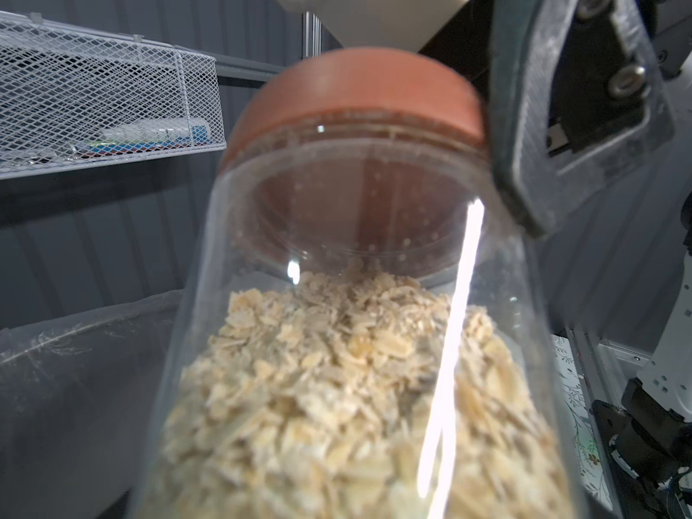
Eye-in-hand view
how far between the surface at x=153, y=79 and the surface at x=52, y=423 about 34.9 centimetres
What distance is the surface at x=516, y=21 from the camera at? about 5.5 centimetres
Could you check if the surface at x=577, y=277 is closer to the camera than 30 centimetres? no
